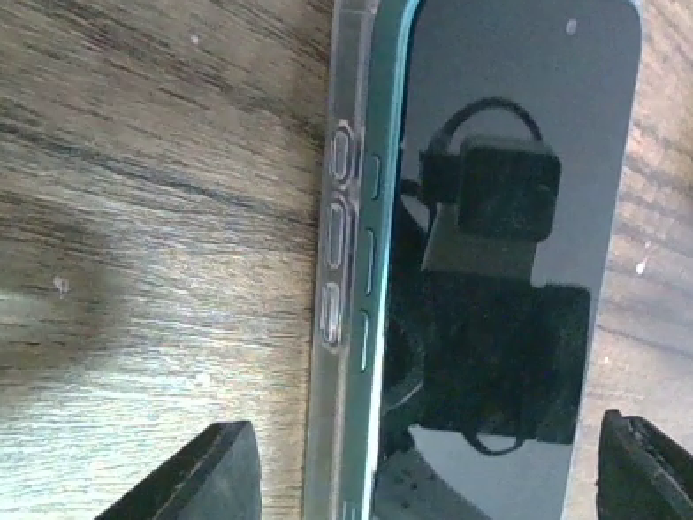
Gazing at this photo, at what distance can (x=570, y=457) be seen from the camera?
17.6 cm

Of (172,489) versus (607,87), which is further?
(607,87)

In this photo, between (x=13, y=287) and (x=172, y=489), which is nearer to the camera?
(x=172, y=489)

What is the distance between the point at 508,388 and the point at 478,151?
0.06 meters

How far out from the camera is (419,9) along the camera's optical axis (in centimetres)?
10.0

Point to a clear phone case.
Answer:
(343, 310)

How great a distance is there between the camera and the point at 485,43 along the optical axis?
111 millimetres

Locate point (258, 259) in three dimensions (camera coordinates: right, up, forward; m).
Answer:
(-0.014, 0.000, 0.119)

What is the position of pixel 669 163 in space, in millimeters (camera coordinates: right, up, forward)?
(96, 29, 197)

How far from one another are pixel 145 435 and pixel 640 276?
0.15 metres

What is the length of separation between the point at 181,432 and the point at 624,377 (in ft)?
0.51

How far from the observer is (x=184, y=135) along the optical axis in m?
0.10

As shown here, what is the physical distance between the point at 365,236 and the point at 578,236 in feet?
0.19

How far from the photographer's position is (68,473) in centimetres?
11.1

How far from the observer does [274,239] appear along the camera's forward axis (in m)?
0.12

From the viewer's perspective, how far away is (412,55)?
0.337 ft

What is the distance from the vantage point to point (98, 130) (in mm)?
97

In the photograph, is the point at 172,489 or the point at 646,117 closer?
the point at 172,489
